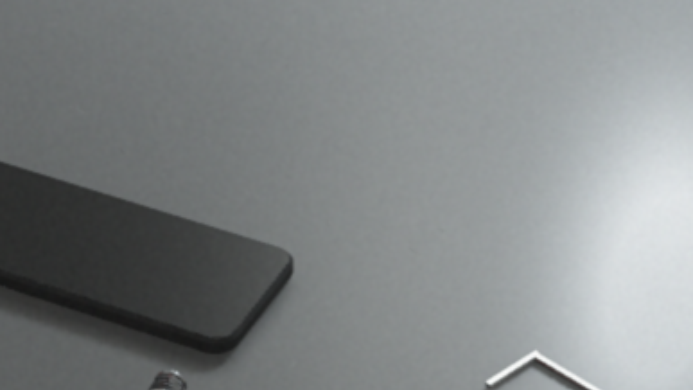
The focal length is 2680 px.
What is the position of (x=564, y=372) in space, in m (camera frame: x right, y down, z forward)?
(0.088, 0.072, 1.091)

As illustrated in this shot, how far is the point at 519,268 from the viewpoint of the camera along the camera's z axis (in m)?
1.154

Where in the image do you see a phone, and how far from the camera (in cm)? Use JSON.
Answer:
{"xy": [99, 256], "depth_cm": 112.2}

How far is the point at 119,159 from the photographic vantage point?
120.0 centimetres

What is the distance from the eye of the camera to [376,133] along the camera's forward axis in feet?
4.052

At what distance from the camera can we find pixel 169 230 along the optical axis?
1.142 m

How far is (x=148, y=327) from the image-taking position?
1090 millimetres

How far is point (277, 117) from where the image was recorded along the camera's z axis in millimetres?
1240

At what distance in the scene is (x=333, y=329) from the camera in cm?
110.7

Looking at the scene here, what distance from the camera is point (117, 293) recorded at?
3.612 ft

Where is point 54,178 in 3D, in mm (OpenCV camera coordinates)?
(-128, -7, 1168)
